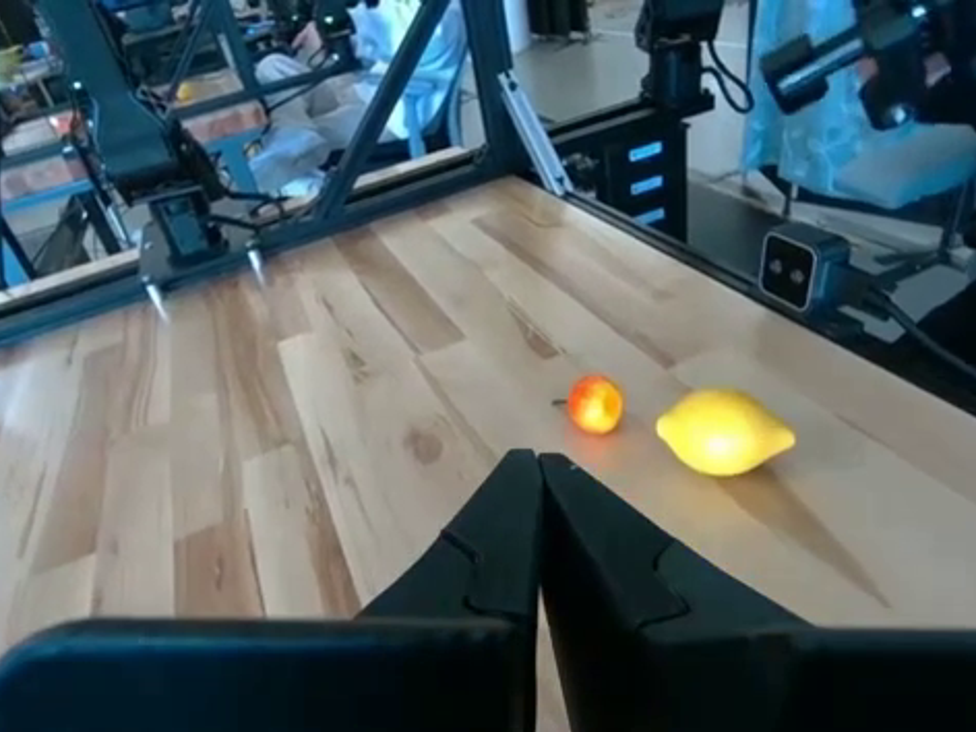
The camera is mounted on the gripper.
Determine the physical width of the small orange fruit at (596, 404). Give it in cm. ~3.0 centimetres
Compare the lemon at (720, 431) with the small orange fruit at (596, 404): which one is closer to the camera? The lemon
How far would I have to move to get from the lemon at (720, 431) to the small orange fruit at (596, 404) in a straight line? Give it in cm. ~7.3 centimetres
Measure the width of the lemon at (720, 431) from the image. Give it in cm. ~4.7 centimetres
